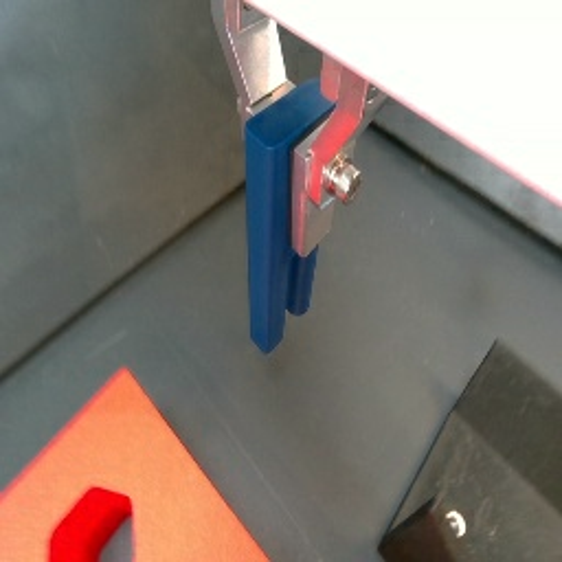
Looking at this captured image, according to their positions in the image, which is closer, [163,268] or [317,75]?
[163,268]

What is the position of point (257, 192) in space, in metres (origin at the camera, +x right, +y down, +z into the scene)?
(-0.006, -0.025, 0.130)

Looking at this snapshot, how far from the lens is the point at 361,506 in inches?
7.39

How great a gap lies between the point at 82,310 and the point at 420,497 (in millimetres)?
232

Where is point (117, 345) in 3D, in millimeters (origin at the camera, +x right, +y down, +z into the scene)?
(-107, 33, 233)

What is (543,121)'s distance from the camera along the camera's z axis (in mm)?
58

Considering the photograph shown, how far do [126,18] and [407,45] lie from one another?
0.245 meters

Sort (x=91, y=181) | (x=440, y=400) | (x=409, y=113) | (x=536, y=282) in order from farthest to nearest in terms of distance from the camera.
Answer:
(x=409, y=113), (x=536, y=282), (x=91, y=181), (x=440, y=400)

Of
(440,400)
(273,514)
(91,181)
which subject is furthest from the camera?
(91,181)

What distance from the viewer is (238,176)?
0.295 meters

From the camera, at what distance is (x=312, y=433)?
206 millimetres

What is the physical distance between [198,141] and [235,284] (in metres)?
0.094

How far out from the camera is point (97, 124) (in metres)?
0.237

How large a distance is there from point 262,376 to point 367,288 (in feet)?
0.309

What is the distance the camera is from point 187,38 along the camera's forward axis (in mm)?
268

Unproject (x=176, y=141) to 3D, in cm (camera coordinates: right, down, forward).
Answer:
(-7.6, -8.2, 26.7)

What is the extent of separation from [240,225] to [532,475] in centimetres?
22.7

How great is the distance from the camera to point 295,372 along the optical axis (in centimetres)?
22.4

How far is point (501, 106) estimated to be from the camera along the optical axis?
60 millimetres

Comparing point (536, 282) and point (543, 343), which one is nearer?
point (543, 343)

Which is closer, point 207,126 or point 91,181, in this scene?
point 91,181

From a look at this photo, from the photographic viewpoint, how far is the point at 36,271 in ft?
0.727

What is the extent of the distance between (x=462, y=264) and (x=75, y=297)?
11.28 inches
